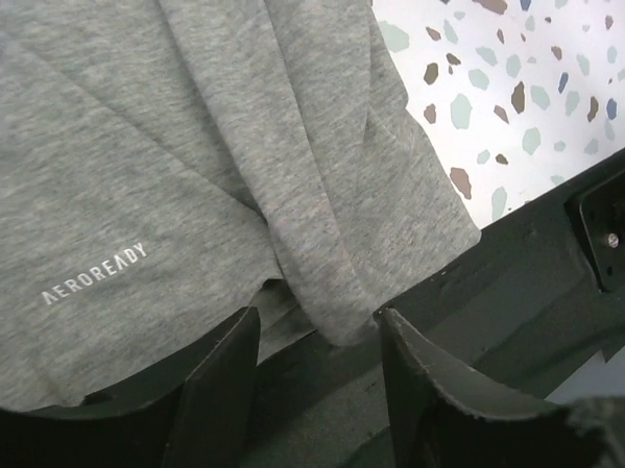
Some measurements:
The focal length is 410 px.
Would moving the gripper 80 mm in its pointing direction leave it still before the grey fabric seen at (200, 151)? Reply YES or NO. NO.
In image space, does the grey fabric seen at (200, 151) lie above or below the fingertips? Above.
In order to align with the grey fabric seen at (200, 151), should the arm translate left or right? left
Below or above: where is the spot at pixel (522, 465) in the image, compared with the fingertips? Below.
